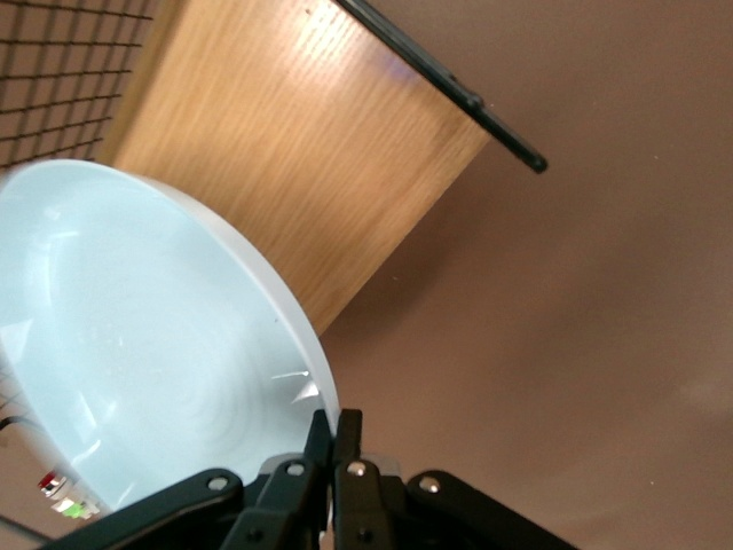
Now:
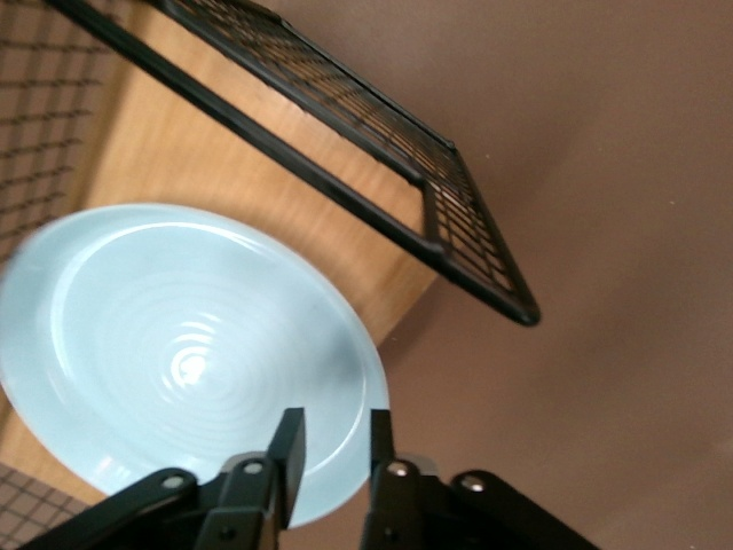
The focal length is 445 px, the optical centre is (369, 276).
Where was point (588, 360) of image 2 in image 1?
[571, 304]
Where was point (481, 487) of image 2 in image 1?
on the gripper
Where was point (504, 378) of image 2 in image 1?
[494, 319]
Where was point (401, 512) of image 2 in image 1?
on the gripper
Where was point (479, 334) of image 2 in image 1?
[473, 276]
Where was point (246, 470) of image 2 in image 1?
on the gripper
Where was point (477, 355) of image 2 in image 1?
[470, 296]
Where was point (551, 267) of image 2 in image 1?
[543, 214]
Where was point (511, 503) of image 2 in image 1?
on the gripper
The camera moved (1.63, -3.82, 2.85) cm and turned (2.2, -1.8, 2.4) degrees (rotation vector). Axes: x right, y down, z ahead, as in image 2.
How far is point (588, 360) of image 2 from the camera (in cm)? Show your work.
Match in image 1: (571, 304)
Lens distortion: small
Without the rotation = (571, 304) rotated by (-2.2, 1.8, -2.4) degrees = (590, 313)
Disparity in y = 313 - 360 = -47 px
Pixels from centre = 313 - 276 = 37 px
Depth = (focal length · move down - pixels from centre · move ahead) / disparity = (445 · (-3.82) - 37 · 2.85) / (-47) = (-1699.9 - 105.45) / (-47) = -1805.35 / (-47) = 38.4 cm
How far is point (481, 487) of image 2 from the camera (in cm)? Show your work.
Match in image 1: it moves with the camera, so can't triangulate
Estimated depth ≈ 10.7 cm
